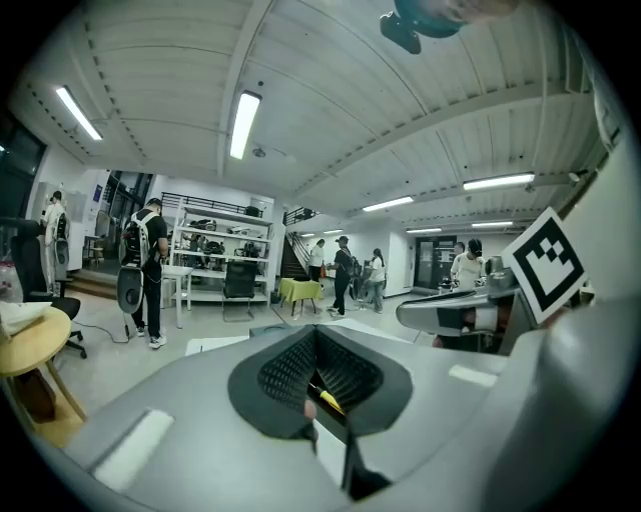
Q1. Need depth of the spot at column 304, row 173 from the camera. Tell me briefly.
A1. 2.99 m.

Q2. Would you say the spot at column 447, row 252 lies more than 9 m from where the camera is? Reply YES or NO.
A2. NO

Q3. What distance is the spot at column 250, row 297 from the camera at? Tell me briefly.
A3. Estimated at 2.35 m.

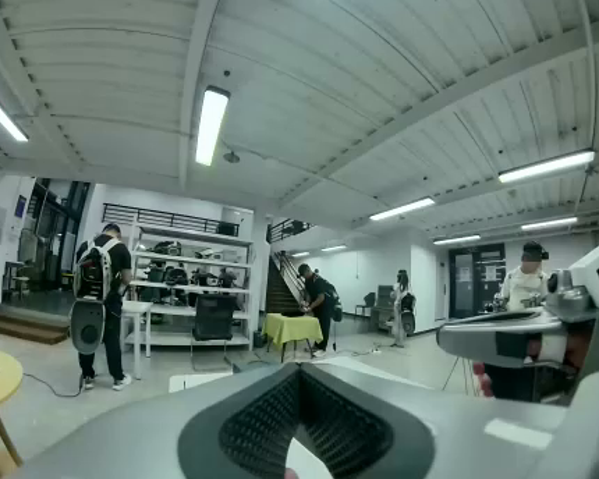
Q4. Need depth of the spot at column 408, row 217 from the camera. Tell me briefly.
A4. 4.81 m.

Q5. Would you say the spot at column 127, row 336 lies more than 6 m from where the camera is? Reply YES or NO.
A5. NO

Q6. What distance is the spot at column 436, row 119 from the camera at? Tell me briefly.
A6. Estimated at 1.73 m.

